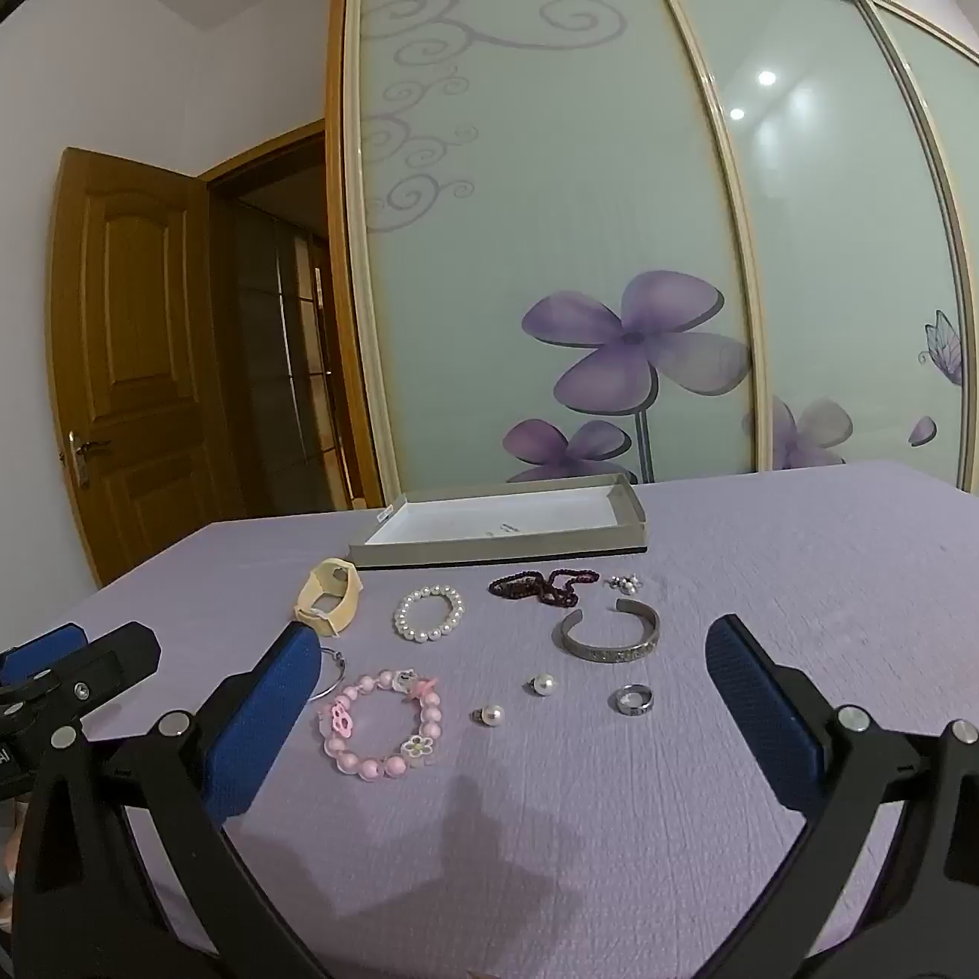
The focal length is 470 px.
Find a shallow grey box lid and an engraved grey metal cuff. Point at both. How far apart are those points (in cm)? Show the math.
Shallow grey box lid: pixel (588, 514), depth: about 53.6 cm
Engraved grey metal cuff: pixel (600, 654), depth: about 27.2 cm
Difference across the image: about 7.9 cm
Depth difference = 53.6 - 27.2 = 26.4 cm
Straight-line distance = sqrt(difference across the image^2 + depth difference^2) = sqrt(7.9^2 + 26.4^2) = 27.6 cm
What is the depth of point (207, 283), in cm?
151.6
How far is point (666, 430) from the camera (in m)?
0.94
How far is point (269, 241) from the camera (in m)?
2.12
